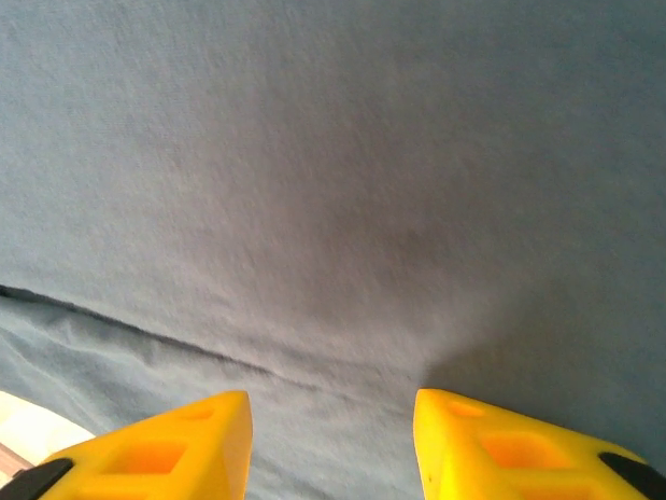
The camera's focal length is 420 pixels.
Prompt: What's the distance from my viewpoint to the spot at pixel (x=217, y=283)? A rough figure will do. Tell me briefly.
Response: Somewhere near 0.11 meters.

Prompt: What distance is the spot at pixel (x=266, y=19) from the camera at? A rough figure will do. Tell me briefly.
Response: Around 0.07 meters.

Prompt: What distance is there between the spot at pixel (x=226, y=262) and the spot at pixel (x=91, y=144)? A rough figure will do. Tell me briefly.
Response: I get 0.05 meters.

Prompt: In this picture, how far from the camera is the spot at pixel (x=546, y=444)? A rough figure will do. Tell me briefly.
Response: Somewhere near 0.07 meters.

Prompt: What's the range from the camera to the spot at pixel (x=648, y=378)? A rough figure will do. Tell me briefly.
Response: Estimated at 0.07 meters.

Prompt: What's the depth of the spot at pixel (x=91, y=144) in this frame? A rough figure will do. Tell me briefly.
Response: Roughly 0.11 meters.

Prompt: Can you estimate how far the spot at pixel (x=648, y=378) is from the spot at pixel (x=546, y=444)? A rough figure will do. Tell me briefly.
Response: I get 0.02 meters.

